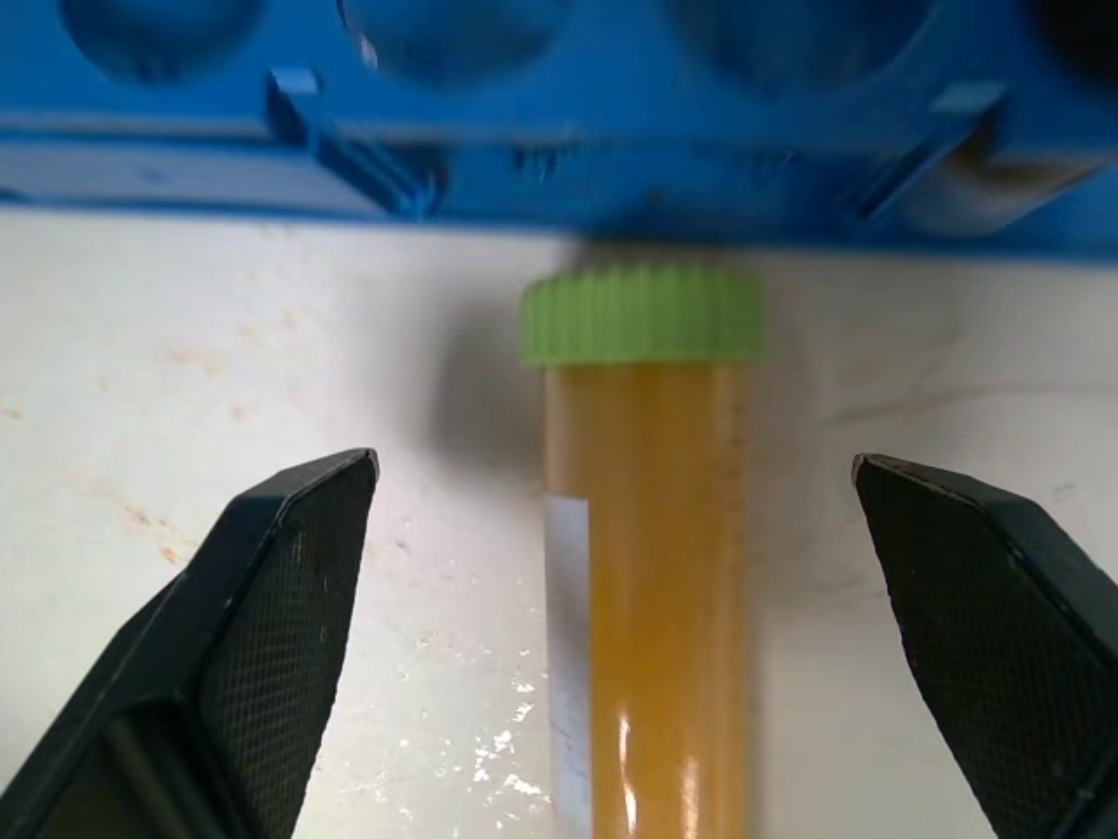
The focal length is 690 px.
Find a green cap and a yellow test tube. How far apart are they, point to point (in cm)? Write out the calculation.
Green cap: at (634, 313), depth: about 9.4 cm
Yellow test tube: at (641, 350), depth: about 9.4 cm
Difference across the image: about 0.5 cm
Depth difference = 9.4 - 9.4 = 0.0 cm
Total distance = sqrt(difference across the image^2 + depth difference^2) = sqrt(0.5^2 + 0.0^2) = 0.5 cm
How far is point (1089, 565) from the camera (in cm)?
6.5
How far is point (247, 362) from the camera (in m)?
0.132
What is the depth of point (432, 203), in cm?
11.6
